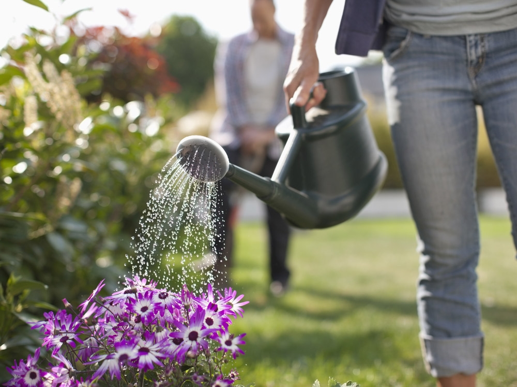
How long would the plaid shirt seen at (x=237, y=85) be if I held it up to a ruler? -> 0.6 m
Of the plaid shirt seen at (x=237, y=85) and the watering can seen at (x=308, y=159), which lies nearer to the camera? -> the watering can
